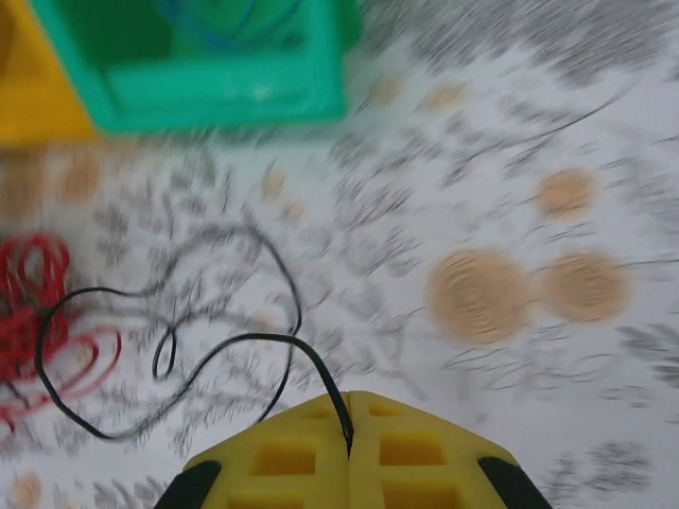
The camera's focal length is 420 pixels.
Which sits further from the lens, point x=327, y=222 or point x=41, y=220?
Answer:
point x=41, y=220
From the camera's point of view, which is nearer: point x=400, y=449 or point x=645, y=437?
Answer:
point x=400, y=449
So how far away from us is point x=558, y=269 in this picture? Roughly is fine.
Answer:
0.16 meters
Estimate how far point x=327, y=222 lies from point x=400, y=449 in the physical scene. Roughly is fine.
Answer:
0.13 meters
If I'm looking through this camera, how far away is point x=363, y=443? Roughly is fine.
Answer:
0.07 meters
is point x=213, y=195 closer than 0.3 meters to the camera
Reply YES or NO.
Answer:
YES
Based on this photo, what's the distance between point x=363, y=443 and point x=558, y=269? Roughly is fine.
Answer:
0.13 meters
